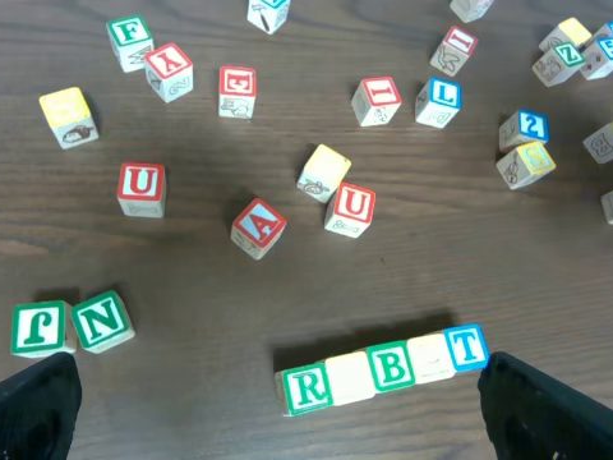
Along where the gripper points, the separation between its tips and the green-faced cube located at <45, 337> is 12.6 centimeters.
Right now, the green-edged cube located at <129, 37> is 33.9 centimeters from the gripper tips.
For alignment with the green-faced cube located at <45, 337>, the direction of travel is left.
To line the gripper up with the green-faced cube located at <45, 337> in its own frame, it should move 14.0 centimeters to the left and 9.7 centimeters down.
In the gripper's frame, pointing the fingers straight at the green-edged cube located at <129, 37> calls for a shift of 12.2 centimeters to the left and 6.5 centimeters up.
